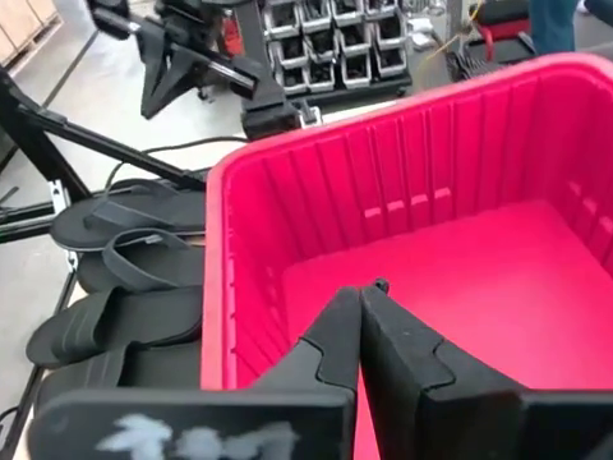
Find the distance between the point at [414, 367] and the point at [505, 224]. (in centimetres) Just about 54.0 cm.
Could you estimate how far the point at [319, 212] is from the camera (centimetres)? I'd say 52.9 cm.
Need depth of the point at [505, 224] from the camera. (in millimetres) 541 mm from the camera.
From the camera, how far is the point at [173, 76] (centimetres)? I'd estimate 42.5 cm.
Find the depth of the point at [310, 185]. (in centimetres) The point at [310, 185] sits about 49.8 cm away.
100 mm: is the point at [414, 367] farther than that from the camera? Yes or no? no
